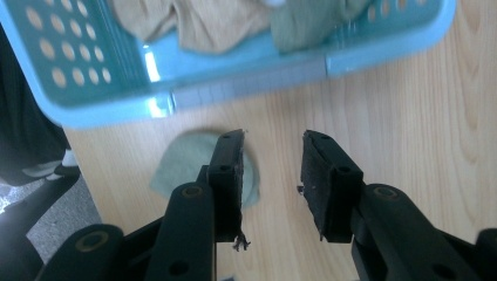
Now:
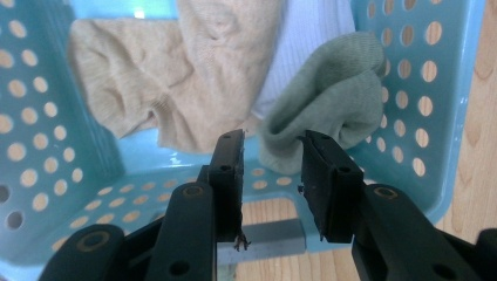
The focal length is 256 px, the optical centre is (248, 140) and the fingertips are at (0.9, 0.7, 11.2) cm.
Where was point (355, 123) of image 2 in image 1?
out of view
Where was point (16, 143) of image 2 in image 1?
[55, 16]
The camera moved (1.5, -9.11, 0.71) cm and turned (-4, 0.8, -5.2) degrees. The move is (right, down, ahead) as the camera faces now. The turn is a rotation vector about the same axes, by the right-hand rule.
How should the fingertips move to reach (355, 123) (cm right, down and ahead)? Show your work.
In image 1: out of view, so can't triangulate
Estimated depth ≈ 14.2 cm
Right of the camera = (x - centre x) * depth / focal length = (355 - 248) * 14.2 / 256 = 5.9 cm
Down from the camera = (y - centre y) * depth / focal length = (123 - 140) * 14.2 / 256 = -0.9 cm
From the fingertips = (right, down, depth) - fingertips = (5.9, -0.9, 14.2) - (0.9, 0.7, 11.2) = (5.0, -1.6, 3.0) cm
Between the fingers? no
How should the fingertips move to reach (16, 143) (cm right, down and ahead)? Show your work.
In image 1: (55, 16)
Lens distortion: small
Corrected for the turn = (55, 16) rotated by (4, -0.8, 5.2) degrees = (55, -27)
Shift in y = -27 - 143 = -170 px
Pixels from centre = -27 - 140 = -167 px
Depth = (focal length * move down - pixels from centre * move ahead) / shift = (256 * (-9.11) - (-167) * 0.71) / (-170) = (-2332.16 - (-118.57)) / (-170) = -2213.59 / (-170) = 13.0 cm
Right of the camera = (x - centre x) * depth / focal length = (16 - 248) * 13.0 / 256 = -11.8 cm
Down from the camera = (y - centre y) * depth / focal length = (143 - 140) * 13.0 / 256 = 0.2 cm
From the fingertips = (right, down, depth) - fingertips = (-11.8, 0.2, 13.0) - (0.9, 0.7, 11.2) = (-12.7, -0.5, 1.8) cm
Between the fingers? no
